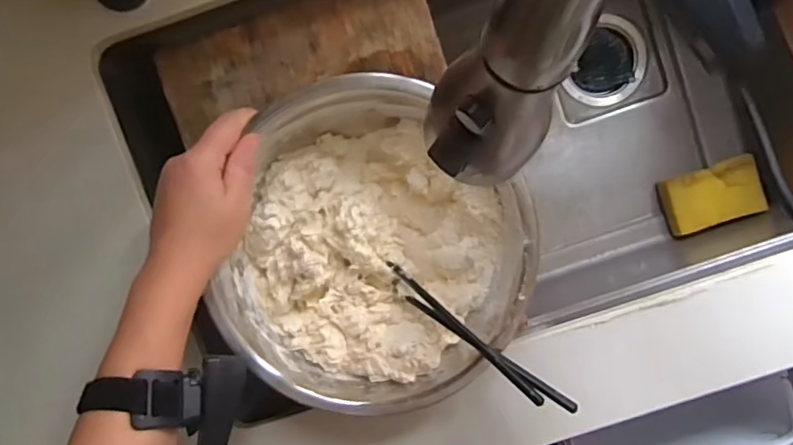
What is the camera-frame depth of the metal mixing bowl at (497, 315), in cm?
44.4
